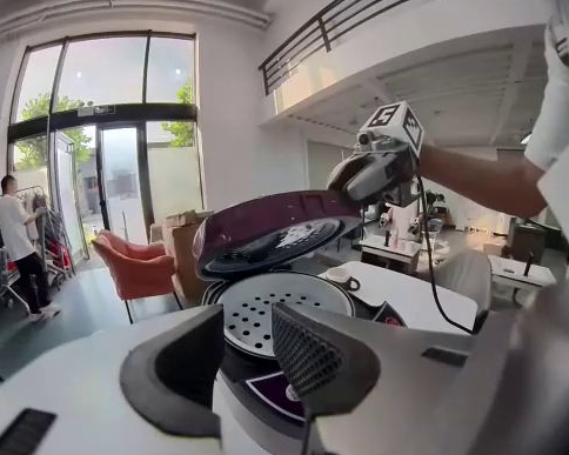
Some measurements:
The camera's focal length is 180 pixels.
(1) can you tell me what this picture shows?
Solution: a gripper's view of a bright, high-ceilinged room with a round appliance on a white table, its lid raised by another hand-held gripper, and a person standing by a rack near the glass doors.
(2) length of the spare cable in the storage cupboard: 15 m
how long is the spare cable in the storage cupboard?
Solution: the spare cable is 15 m long.
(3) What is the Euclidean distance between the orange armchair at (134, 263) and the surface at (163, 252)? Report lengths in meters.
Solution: 0.66 m.
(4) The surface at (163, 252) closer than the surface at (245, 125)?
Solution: Yes.
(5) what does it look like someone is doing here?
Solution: opening or closing an appliance lid
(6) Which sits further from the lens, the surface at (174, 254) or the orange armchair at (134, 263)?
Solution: The surface at (174, 254).
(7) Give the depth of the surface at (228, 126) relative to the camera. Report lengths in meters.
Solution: 2.66 m.
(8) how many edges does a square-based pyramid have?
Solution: eight edges
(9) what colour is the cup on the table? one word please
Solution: white
